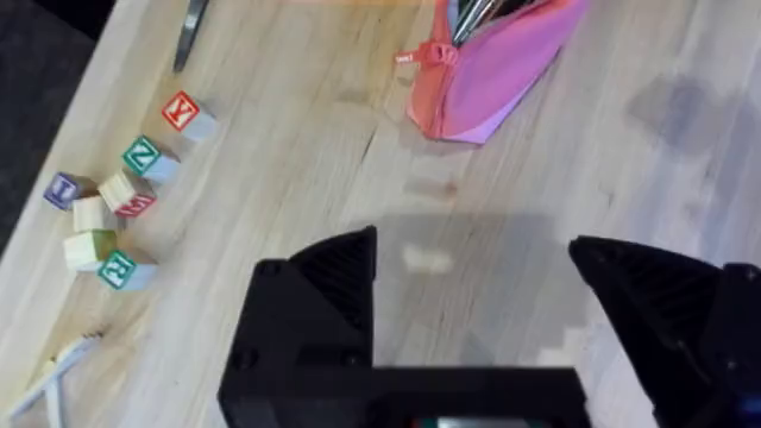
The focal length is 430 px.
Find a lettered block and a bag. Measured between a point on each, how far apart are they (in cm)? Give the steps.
Lettered block: at (183, 113), depth ≈ 39.5 cm
Bag: at (477, 76), depth ≈ 31.9 cm
Offset in the image plane ≈ 25.0 cm
Depth offset = 39.5 − 31.9 = 7.6 cm
Total distance = √(offset in the image plane² + depth offset²) = √(25.0² + 7.6²) = 26.1 cm
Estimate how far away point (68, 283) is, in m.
0.421
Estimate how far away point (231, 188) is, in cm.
41.0
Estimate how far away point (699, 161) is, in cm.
35.3
